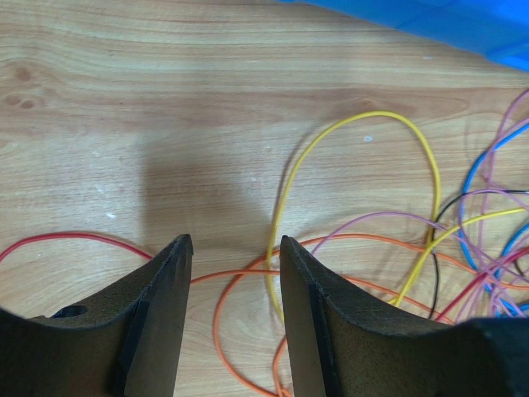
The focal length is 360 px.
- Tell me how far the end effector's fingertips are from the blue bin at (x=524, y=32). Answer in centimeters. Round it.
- 12 cm from the fingertips.
